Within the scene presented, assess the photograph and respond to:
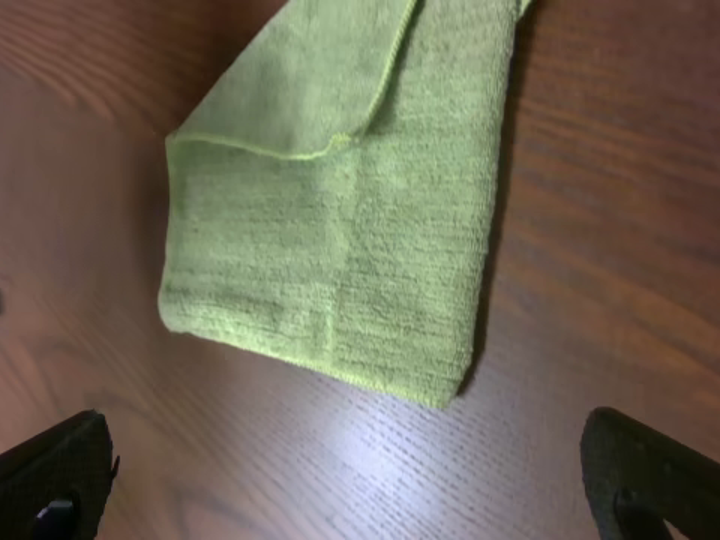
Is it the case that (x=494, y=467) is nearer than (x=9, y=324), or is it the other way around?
(x=494, y=467)

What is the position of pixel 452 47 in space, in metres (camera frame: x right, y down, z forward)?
(0.043, -0.105, 0.230)

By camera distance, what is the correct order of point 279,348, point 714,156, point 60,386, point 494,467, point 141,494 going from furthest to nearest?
point 60,386, point 141,494, point 279,348, point 494,467, point 714,156

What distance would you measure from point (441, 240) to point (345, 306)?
61 millimetres

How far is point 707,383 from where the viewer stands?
0.188 metres

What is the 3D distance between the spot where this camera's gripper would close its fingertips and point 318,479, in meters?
0.197

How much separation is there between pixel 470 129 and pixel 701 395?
0.142m

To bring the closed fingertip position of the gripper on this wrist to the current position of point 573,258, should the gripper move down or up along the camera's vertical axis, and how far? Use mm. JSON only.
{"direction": "up", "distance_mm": 39}

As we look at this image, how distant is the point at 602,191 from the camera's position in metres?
0.206

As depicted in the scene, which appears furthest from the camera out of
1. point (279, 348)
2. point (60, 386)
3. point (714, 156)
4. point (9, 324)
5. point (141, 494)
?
point (9, 324)

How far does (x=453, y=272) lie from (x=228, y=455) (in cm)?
18.9

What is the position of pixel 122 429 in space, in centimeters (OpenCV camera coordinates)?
(-18.0, 12.1, 36.0)

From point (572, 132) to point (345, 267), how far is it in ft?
0.405

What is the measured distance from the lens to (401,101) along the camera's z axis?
0.247 m

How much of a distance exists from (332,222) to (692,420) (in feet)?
0.593

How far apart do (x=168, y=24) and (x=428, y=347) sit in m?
0.296

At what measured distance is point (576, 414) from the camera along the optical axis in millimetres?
209

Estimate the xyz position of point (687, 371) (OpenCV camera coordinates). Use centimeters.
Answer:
(12.6, 3.9, 19.1)

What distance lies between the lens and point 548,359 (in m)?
0.216

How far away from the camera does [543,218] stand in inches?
8.57

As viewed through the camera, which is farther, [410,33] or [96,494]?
[410,33]

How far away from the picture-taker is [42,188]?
1.386ft

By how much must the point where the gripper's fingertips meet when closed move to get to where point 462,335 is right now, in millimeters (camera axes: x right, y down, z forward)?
(51, -4, 131)

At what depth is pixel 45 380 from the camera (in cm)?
41.4

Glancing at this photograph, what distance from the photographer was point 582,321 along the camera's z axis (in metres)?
0.209

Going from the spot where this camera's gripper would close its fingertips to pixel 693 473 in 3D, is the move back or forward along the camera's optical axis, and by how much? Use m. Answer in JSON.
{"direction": "back", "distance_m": 0.026}

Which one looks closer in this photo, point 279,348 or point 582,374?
point 582,374
